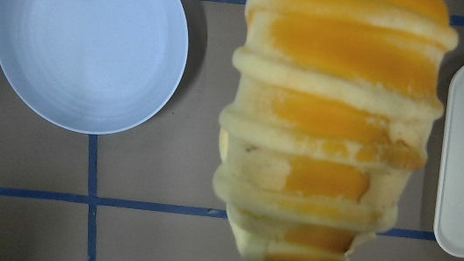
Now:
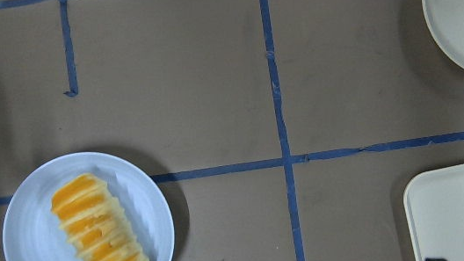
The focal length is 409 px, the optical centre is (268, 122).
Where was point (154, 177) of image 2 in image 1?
out of view
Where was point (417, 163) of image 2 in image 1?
out of view
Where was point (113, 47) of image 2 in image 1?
out of view
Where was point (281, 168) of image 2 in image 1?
hidden
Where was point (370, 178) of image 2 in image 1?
hidden
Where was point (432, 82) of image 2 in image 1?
out of view
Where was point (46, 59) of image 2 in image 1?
out of view
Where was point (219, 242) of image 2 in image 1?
[235, 82]
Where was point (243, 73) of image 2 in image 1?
out of view
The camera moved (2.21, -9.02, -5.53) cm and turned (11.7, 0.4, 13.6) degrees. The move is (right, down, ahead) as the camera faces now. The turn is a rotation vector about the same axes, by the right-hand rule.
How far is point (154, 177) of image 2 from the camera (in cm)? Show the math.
Same point in image 1: out of view, so can't triangulate
Depth ≈ 49.9 cm
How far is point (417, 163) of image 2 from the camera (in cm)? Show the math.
Same point in image 1: out of view, so can't triangulate
Depth ≈ 49.9 cm
